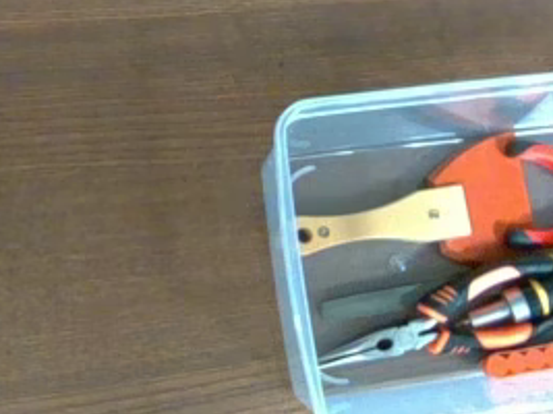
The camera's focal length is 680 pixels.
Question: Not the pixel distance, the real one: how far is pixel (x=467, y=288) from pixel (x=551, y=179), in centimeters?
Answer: 11.4 centimeters.

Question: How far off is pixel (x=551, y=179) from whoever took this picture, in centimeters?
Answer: 50.1 centimeters.

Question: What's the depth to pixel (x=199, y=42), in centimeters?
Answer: 46.7 centimeters.

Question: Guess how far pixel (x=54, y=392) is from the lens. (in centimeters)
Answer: 41.1 centimeters.

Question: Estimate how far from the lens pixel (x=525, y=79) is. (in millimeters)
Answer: 410 millimeters.

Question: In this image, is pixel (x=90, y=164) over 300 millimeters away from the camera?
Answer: Yes.

